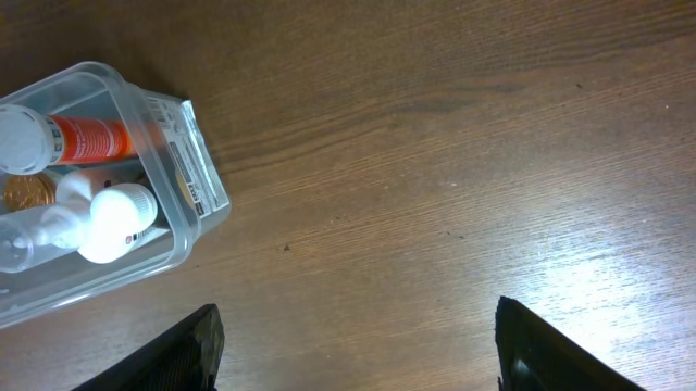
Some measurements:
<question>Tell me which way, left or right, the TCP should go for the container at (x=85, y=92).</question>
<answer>left</answer>
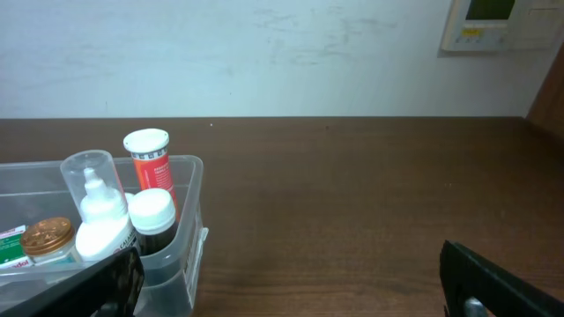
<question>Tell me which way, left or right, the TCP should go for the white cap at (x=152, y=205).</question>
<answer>left</answer>
